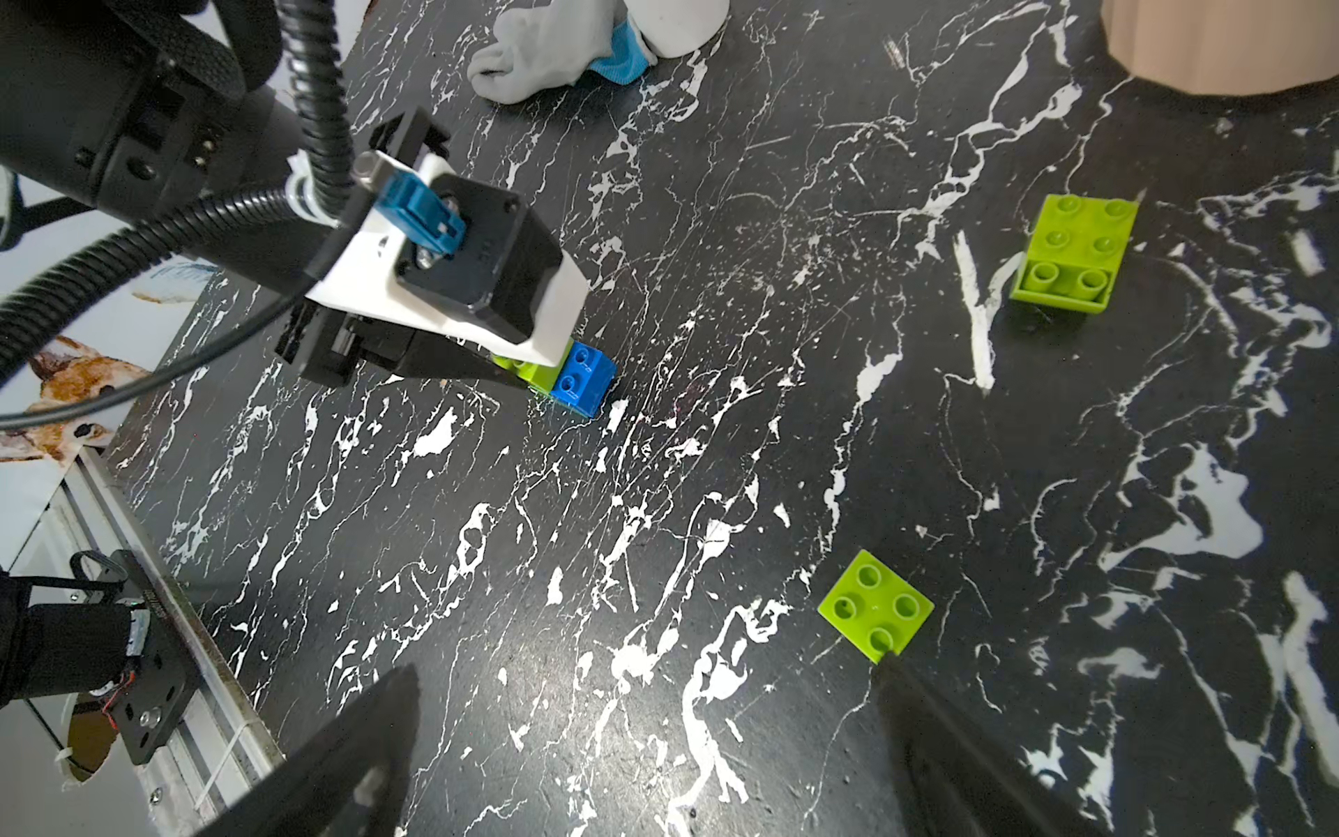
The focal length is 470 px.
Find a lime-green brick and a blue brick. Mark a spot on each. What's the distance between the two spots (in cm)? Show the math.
Lime-green brick: at (876, 608), depth ≈ 18.9 cm
Blue brick: at (588, 370), depth ≈ 26.6 cm
Offset across the image ≈ 16.0 cm
Depth offset = 26.6 - 18.9 = 7.7 cm
Straight-line distance = √(offset across the image² + depth offset²) = √(16.0² + 7.7²) = 17.8 cm
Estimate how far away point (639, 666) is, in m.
0.240
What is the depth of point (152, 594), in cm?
42.1
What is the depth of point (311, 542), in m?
0.364
